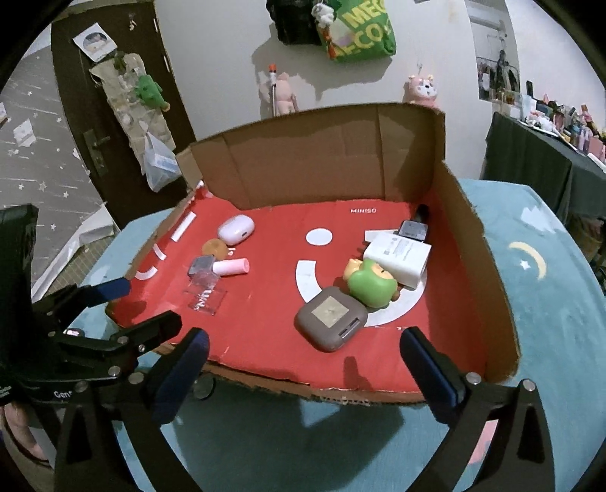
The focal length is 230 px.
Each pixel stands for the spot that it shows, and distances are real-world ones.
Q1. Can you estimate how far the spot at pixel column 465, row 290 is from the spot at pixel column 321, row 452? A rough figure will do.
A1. 7 inches

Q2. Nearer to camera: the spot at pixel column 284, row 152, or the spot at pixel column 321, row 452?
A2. the spot at pixel column 321, row 452

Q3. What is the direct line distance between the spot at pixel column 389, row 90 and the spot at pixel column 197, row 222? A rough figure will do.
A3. 45 inches

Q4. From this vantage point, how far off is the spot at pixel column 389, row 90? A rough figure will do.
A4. 34 inches

